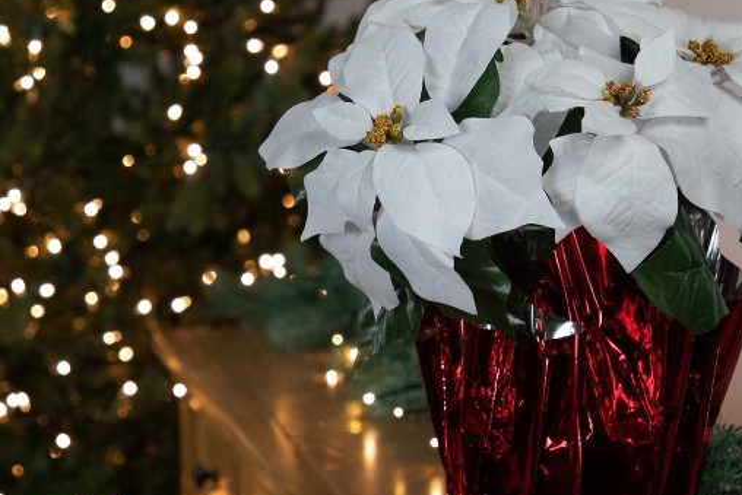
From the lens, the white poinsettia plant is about 89.9 centimeters away.
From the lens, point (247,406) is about 142.6 centimeters away.
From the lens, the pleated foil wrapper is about 92.6 centimeters away.
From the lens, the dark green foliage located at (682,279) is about 88.3 centimeters away.
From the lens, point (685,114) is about 86.1 centimeters away.
